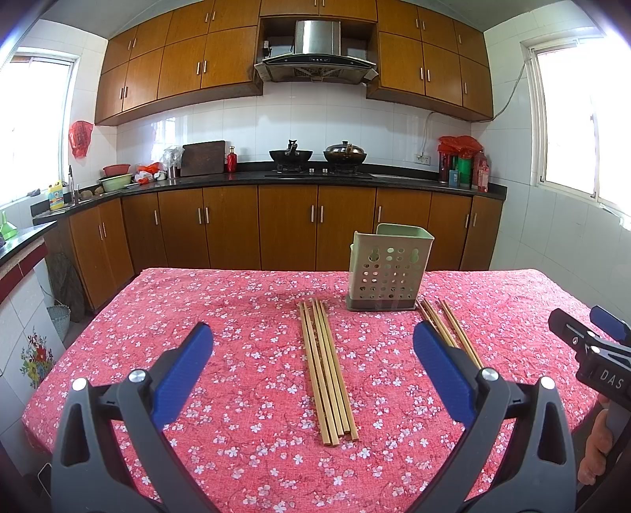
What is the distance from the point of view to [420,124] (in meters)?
1.854

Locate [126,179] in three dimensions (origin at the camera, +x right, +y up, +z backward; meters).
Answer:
(-1.779, 0.740, -1.693)

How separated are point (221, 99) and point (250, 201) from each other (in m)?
1.127

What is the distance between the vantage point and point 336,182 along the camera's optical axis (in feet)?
4.905

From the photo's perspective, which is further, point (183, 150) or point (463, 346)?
point (183, 150)

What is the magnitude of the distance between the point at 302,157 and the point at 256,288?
136.5cm

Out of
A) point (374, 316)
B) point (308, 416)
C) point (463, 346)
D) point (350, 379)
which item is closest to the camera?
point (308, 416)

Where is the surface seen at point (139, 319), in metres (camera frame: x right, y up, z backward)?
(-0.314, -0.111, -0.342)

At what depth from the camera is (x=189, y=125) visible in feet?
5.835

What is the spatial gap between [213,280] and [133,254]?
1701 millimetres

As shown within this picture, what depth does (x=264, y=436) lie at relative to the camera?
196 millimetres

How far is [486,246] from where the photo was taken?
5.573 feet

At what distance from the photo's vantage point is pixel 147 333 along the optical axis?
0.313 m

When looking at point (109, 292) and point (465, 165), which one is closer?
point (109, 292)

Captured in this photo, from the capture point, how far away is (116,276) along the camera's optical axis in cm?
142.7

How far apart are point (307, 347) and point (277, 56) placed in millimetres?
1772

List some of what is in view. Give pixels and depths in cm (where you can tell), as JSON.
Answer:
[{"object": "counter", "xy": [230, 175]}, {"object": "holder", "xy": [388, 272], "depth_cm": 39.5}, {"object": "chopsticks", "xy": [327, 367], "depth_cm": 29.2}, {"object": "red cloth", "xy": [243, 395], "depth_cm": 24.6}]

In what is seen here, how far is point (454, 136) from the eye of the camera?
1882mm
